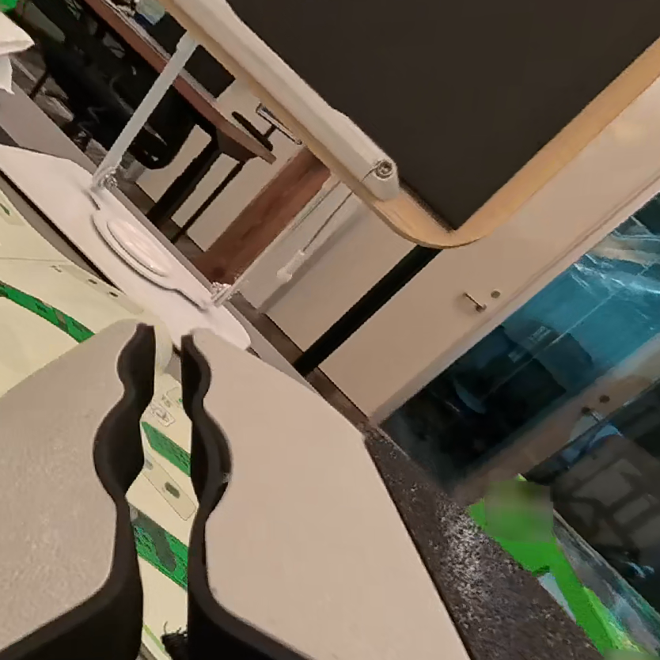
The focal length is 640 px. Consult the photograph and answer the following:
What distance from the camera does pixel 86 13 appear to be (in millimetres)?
1864

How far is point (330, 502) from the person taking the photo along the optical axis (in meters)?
0.085

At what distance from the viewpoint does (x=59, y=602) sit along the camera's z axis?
6.3 centimetres

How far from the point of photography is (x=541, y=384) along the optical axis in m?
4.133

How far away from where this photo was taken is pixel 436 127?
0.447 metres
